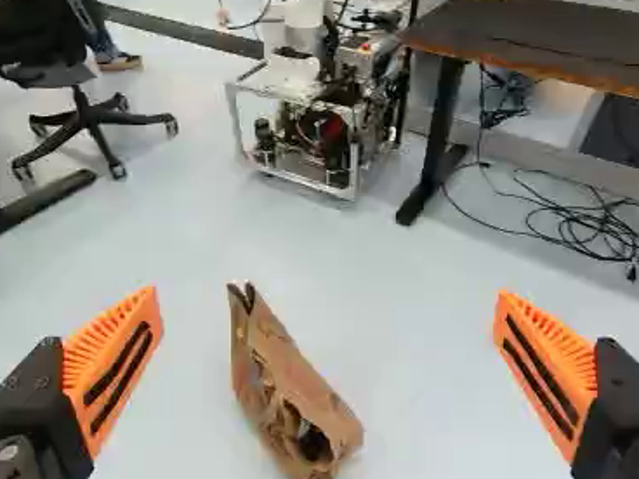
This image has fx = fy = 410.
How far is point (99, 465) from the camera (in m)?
0.89
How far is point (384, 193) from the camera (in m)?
1.59
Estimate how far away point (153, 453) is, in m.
0.91
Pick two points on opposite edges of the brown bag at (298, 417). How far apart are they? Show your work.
True size ≈ 34.1 cm
Opposite edges: (230, 330), (339, 469)
Apparent size = √((339 − 230)² + (469 − 330)²) = 177 px
